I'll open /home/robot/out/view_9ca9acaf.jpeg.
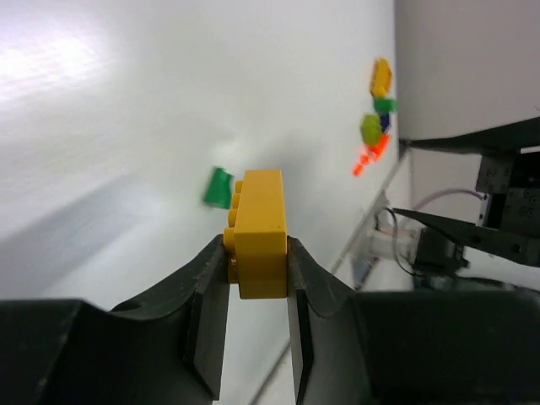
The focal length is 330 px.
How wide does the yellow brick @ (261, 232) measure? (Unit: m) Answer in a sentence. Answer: The real-world width of the yellow brick @ (261, 232) is close to 0.019m.
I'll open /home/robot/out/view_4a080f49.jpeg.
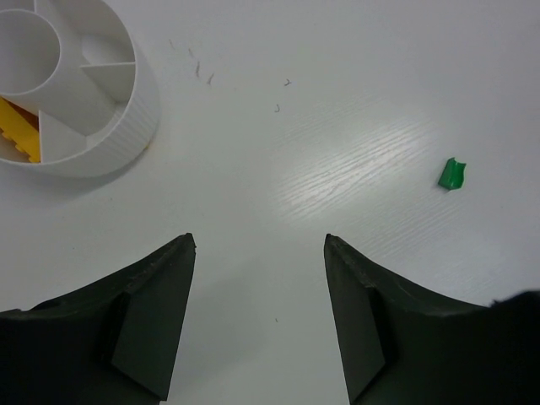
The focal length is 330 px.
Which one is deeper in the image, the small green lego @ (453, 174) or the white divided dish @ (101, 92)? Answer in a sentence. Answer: Between the white divided dish @ (101, 92) and the small green lego @ (453, 174), the more distant from the lens is the small green lego.
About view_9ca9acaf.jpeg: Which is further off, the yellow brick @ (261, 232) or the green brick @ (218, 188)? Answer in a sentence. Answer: Comparing the green brick @ (218, 188) and the yellow brick @ (261, 232), the more distant object is the green brick.
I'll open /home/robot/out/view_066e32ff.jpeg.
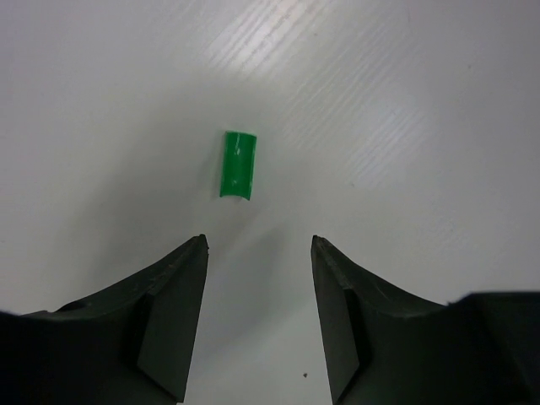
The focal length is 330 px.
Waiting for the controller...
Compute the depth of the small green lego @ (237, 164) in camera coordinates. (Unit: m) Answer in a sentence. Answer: The small green lego @ (237, 164) lies at roughly 0.171m from the camera.
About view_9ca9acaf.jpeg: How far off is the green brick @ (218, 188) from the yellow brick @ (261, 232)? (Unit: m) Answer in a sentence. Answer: In the real scene, the yellow brick @ (261, 232) and the green brick @ (218, 188) are separated by 0.164m, point to point.
